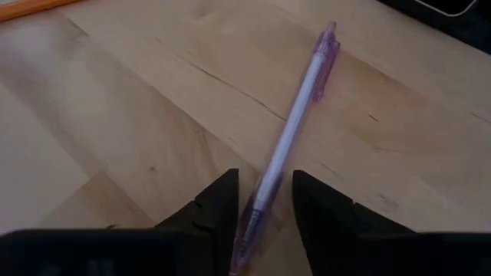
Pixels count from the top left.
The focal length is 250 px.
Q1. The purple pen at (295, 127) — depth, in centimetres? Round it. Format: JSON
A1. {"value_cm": 12}

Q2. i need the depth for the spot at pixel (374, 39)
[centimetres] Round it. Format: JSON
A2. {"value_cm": 15}

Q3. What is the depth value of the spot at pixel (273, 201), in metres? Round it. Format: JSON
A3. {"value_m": 0.11}

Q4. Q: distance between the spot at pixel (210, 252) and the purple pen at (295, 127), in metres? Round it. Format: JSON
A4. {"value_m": 0.08}

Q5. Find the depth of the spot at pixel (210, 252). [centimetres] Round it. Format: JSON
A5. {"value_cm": 6}

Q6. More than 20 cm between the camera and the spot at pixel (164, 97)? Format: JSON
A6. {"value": false}

